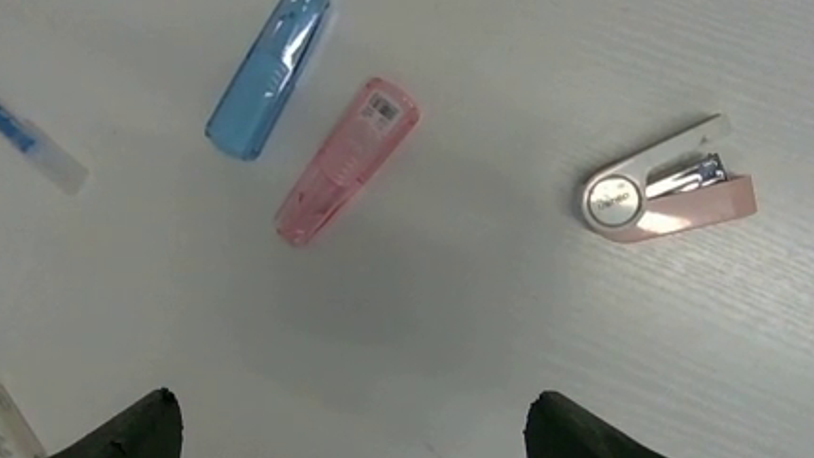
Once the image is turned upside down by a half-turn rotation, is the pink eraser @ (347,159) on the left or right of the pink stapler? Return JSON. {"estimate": "right"}
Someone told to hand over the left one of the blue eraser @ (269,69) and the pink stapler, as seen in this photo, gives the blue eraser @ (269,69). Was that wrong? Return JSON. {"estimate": "no"}
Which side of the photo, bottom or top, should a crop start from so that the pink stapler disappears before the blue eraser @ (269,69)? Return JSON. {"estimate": "bottom"}
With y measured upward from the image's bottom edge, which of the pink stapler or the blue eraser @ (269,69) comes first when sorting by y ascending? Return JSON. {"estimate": "the pink stapler"}
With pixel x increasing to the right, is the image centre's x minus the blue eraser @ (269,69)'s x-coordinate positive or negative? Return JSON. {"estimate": "positive"}
